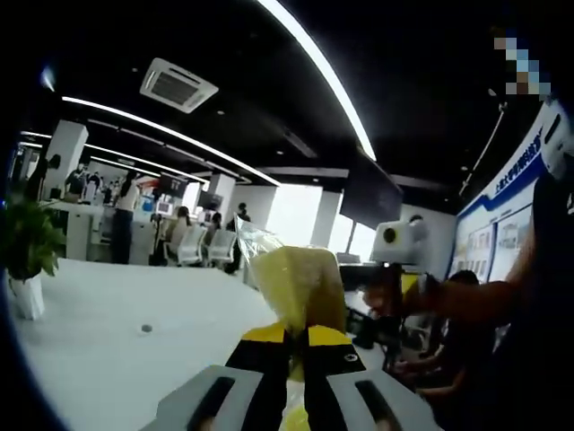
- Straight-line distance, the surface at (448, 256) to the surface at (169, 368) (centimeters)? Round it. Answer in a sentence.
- The direct distance between the surface at (448, 256) and the surface at (169, 368) works out to 360 cm.
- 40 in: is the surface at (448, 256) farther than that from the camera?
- Yes
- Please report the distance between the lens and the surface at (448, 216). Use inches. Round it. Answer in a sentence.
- Along the camera's viewing axis, the surface at (448, 216) is 100 in out.
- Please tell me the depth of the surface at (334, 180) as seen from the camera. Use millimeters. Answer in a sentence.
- From where the picture was taken, the surface at (334, 180) is about 3993 mm away.
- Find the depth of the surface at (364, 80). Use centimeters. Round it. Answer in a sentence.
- The surface at (364, 80) is at a depth of 131 cm.
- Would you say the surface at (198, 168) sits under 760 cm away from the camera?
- Yes
